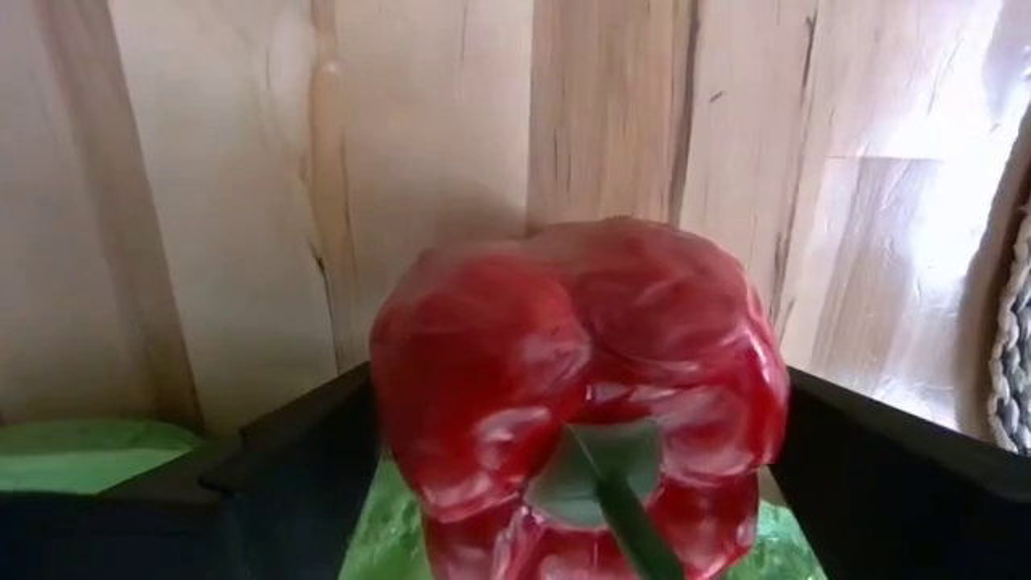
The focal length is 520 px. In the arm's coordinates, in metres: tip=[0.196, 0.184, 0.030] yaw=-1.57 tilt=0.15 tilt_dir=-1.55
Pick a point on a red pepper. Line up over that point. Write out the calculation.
Red pepper: at (574, 339)
Going straight down, the gripper lands at: (575, 377)
Error right in the image ≈ -0.009 m
Error up in the image ≈ 0.025 m
Image right, in the arm's axes = (cos(yaw), sin(yaw)) = (cos(-1.57), sin(-1.57)) = (0.001, -1.000)
Image up, in the arm's axes = (-sin(yaw), cos(yaw)) = (1.000, 0.001)
Move = error right × image right + error up × image up = -0.009 × (0.001, -1.000) + 0.025 × (1.000, 0.001) = (0.025, 0.009) m
New position = tip + move = (0.196, 0.184) + (0.025, 0.009) = (0.221, 0.193) m
Length of the move = √(0.025² + 0.009²) = 0.027 m
Lined up already (within 0.02 m)? 0.027 ≥ 0.02, so no
